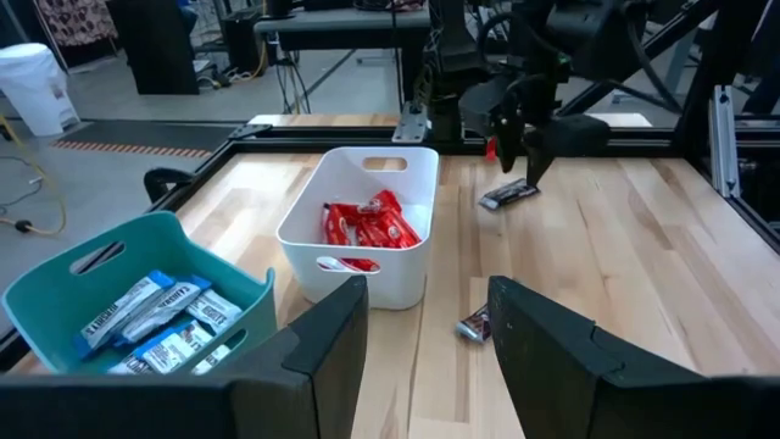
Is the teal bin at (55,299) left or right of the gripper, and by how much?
31.0 centimeters to the left

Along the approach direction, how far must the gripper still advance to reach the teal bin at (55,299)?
20.4 centimeters

